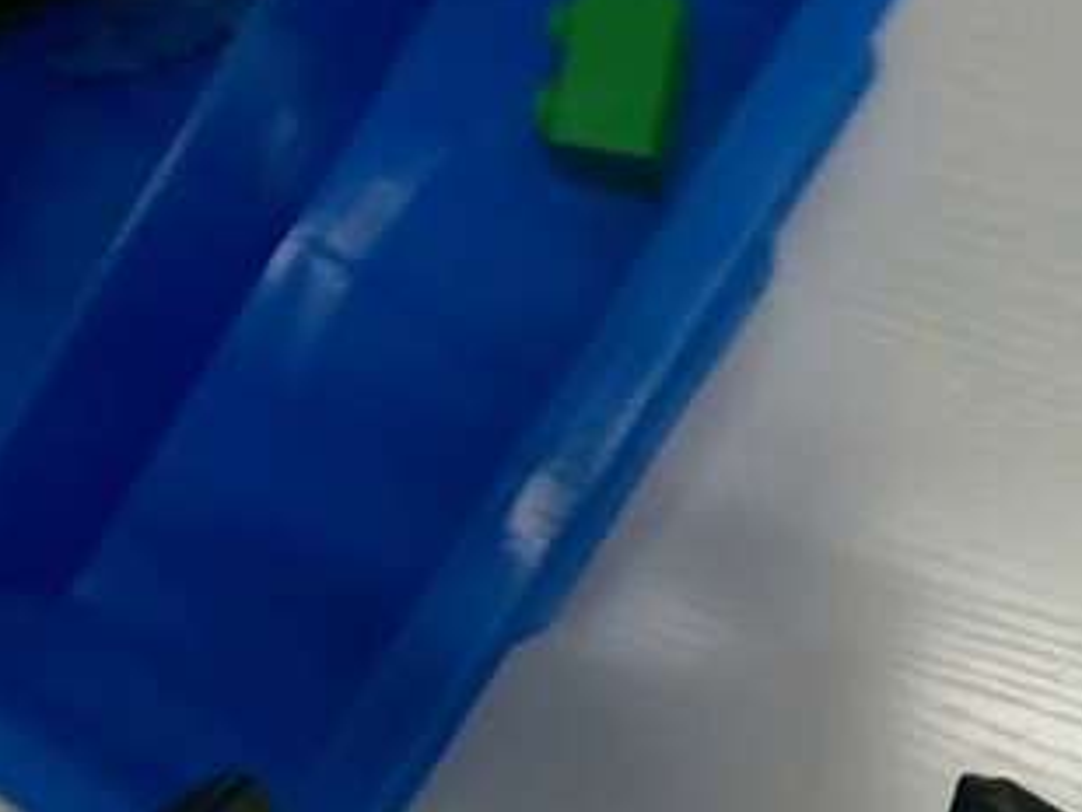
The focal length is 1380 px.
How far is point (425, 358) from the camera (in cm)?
28.4
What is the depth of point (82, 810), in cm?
20.7
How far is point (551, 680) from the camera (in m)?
0.285
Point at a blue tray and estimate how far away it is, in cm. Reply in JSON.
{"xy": [159, 421], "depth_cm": 28.3}
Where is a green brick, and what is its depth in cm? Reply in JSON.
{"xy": [611, 106], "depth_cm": 24.9}
